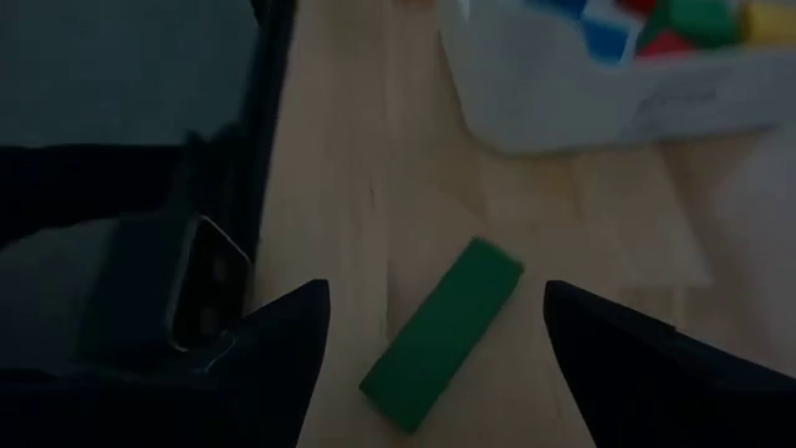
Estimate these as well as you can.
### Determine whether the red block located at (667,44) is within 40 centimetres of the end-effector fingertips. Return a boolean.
True

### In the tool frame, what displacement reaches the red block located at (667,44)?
11.9 centimetres right, 7.0 centimetres up, 11.8 centimetres forward

